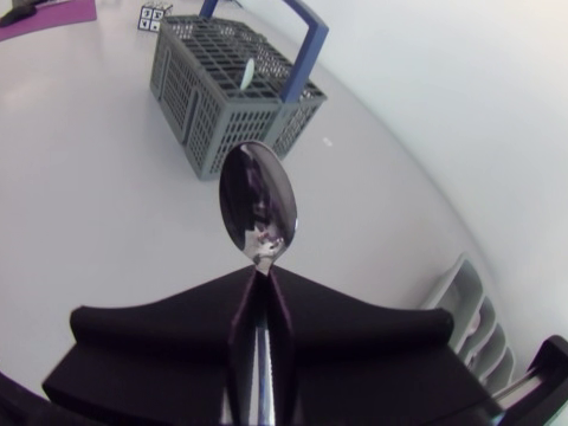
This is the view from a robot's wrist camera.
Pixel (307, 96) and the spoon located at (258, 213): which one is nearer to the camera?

The spoon located at (258, 213) is nearer the lens.

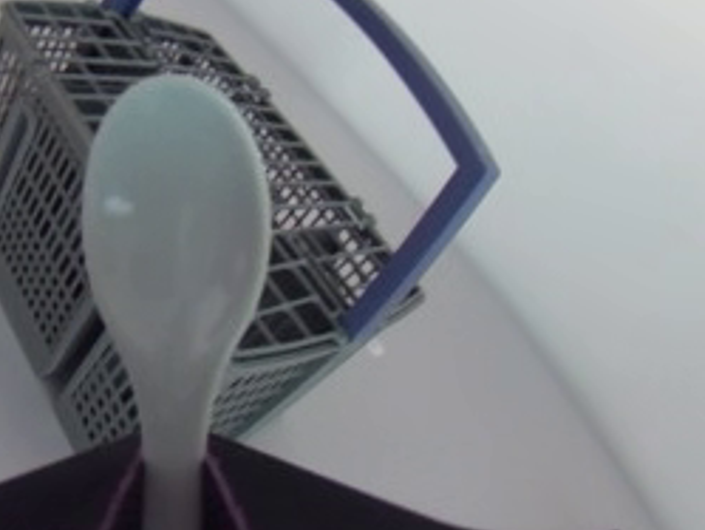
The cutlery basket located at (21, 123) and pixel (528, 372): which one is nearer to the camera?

The cutlery basket located at (21, 123) is nearer the lens.

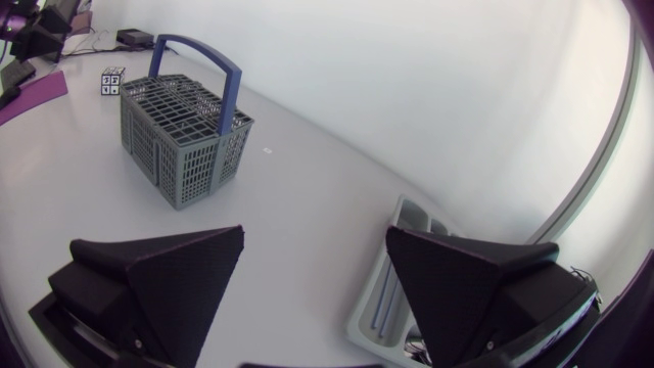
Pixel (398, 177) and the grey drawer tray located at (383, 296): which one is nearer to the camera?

The grey drawer tray located at (383, 296) is nearer the lens.

